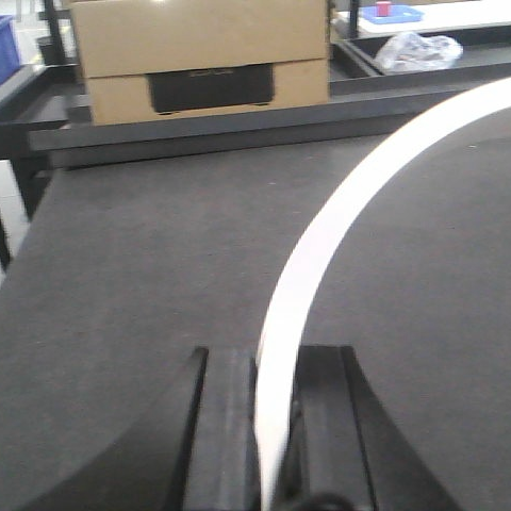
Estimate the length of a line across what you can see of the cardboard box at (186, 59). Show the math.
Physical size ≈ 46.0 cm
Edges: (82, 62), (326, 57)
Size in pixels = √((326 − 82)² + (62 − 57)²) = 244 px
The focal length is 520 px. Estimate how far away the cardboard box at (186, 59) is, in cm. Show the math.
Distance = focal length × physical size ÷ size in pixels = 520 × 46.0 ÷ 244 = 98.0 cm
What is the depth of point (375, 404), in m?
0.090
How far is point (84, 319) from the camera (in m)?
0.622
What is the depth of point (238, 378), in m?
0.097
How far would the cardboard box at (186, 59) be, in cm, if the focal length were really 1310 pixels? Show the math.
Distance = focal length × physical size ÷ size in pixels = 1310 × 46.0 ÷ 244 = 247.0 cm
